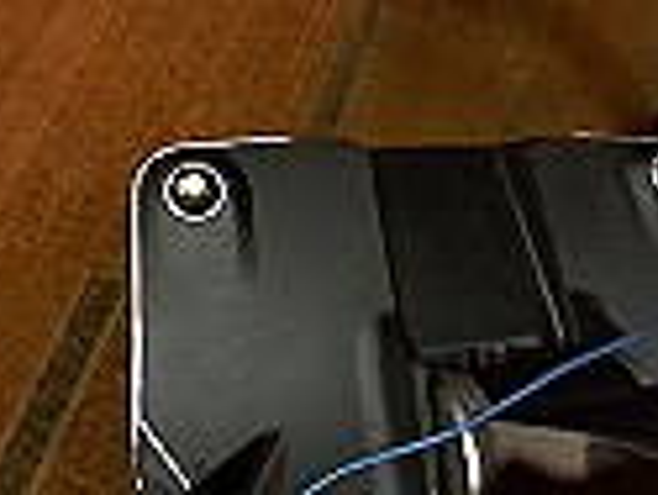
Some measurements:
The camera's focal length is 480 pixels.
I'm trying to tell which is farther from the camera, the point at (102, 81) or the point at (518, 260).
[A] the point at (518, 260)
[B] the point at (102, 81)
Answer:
B
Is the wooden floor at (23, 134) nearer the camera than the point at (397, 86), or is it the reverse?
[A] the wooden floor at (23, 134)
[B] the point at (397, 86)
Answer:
A
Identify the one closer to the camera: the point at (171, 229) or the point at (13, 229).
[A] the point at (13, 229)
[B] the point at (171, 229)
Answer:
B
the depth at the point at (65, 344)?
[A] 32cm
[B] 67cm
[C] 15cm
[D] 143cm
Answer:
B
